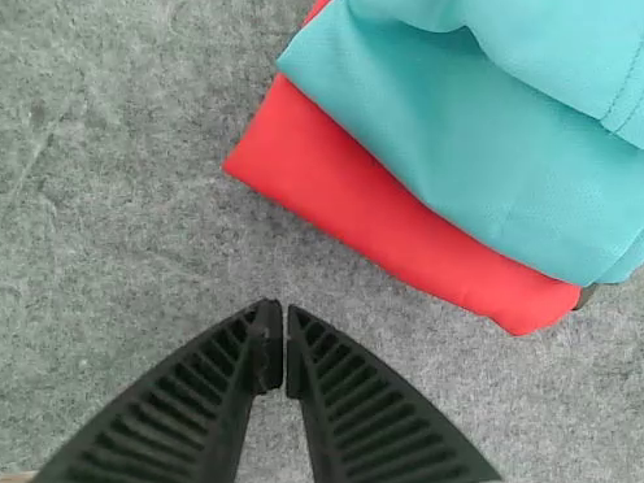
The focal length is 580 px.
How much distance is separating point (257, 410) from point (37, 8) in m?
0.193

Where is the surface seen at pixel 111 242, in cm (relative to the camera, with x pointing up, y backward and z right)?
(0.0, -24.7, -8.9)

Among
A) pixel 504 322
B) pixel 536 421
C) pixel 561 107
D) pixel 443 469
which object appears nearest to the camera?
pixel 443 469

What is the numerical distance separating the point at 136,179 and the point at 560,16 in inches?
6.81

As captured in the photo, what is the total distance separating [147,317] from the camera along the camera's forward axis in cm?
25.3

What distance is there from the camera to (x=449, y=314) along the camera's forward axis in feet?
0.933

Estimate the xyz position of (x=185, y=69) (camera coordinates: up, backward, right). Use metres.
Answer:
(0.073, -0.248, -0.058)

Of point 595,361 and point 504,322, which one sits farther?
point 595,361

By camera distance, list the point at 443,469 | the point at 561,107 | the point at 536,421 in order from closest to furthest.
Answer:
the point at 443,469
the point at 561,107
the point at 536,421

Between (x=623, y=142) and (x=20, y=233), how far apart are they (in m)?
0.230

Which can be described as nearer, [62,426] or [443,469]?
[443,469]

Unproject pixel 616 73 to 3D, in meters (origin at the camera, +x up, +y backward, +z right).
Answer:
(0.054, -0.187, 0.094)

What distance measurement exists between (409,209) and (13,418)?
0.183m

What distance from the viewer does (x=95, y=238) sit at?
246mm

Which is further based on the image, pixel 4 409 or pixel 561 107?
pixel 4 409

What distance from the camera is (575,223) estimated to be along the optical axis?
0.199 meters

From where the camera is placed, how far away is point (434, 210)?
218 mm

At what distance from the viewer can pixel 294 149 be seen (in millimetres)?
224

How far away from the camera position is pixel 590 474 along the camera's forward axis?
30.9 cm

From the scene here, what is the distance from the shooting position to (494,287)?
23.0 cm

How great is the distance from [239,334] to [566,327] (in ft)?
0.733

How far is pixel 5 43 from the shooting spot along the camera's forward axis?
23.2 cm

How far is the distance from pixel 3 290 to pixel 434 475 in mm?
213
